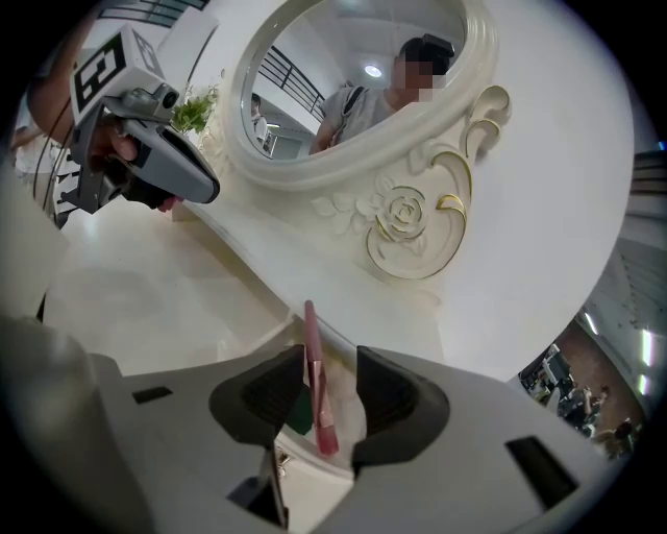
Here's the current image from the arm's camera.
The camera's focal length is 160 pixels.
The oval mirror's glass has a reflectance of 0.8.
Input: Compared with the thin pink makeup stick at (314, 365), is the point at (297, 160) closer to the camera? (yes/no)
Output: no
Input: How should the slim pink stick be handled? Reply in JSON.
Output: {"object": "slim pink stick", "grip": "pinch gently around the middle", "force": "light", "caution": "avoid squeezing hard or knocking it against the mirror frame"}
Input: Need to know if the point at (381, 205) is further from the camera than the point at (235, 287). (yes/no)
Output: no
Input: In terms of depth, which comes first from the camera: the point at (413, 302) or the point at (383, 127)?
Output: point at (383, 127)
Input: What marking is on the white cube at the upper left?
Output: A black-and-white square marker pattern
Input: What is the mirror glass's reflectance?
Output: The mirror glass has a reflectance of 0.8.
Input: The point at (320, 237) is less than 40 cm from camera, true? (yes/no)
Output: yes
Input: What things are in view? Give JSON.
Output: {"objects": ["oval mirror", "white mirror frame", "pink stick", "gripper jaws", "second hand-held gripper", "green plant", "white tabletop", "people"]}
